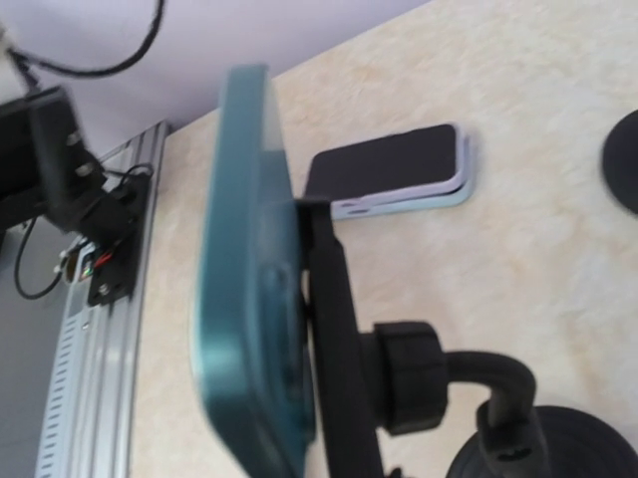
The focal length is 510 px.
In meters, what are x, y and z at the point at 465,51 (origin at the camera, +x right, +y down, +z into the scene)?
(0.164, -0.206, 0.524)

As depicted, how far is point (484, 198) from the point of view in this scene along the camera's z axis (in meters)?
0.41

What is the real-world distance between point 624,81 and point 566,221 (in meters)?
0.16

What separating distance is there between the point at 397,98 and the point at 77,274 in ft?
1.50

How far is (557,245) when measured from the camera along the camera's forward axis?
35.3cm

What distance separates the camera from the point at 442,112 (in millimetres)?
486

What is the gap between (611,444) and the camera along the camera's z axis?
9.56 inches

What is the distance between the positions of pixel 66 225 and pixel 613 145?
1.245 ft

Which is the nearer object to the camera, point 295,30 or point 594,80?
point 594,80

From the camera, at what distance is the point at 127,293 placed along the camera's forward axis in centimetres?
54.7

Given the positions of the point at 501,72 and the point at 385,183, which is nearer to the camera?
the point at 385,183

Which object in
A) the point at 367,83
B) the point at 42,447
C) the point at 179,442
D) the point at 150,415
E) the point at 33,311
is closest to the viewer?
the point at 179,442

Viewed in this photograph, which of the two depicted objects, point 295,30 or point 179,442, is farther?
point 295,30

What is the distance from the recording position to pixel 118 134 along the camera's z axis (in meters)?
0.78

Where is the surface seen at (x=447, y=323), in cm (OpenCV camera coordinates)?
(9.7, 6.1, 36.1)

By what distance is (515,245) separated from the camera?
36.9 centimetres

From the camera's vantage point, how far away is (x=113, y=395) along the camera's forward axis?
0.47 meters

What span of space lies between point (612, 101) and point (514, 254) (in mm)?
175

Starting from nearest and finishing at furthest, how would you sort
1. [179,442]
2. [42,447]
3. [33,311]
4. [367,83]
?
[179,442] < [42,447] < [367,83] < [33,311]

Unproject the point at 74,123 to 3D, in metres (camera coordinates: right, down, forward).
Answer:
(-0.133, -0.064, 0.262)

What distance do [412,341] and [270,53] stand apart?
667 mm

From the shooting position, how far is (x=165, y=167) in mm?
672

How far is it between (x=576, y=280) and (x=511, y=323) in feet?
0.18
